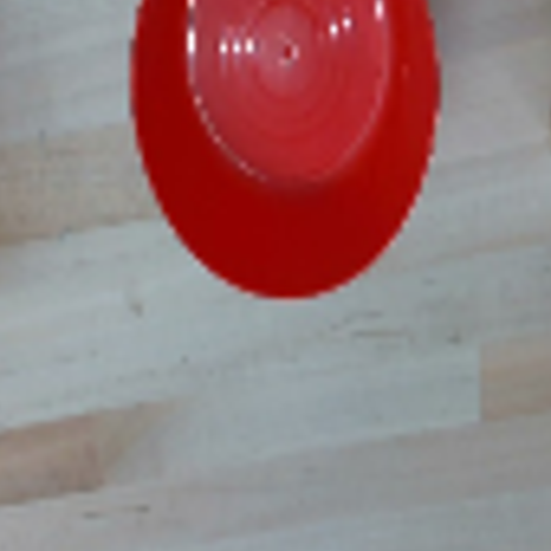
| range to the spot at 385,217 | 29.8 cm |
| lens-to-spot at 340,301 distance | 34.2 cm |
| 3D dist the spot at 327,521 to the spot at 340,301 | 8.5 cm |
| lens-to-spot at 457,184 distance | 32.7 cm |
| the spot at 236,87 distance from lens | 31.5 cm |
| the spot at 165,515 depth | 37.9 cm |
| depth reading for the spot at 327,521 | 37.6 cm |
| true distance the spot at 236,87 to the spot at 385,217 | 7.1 cm |
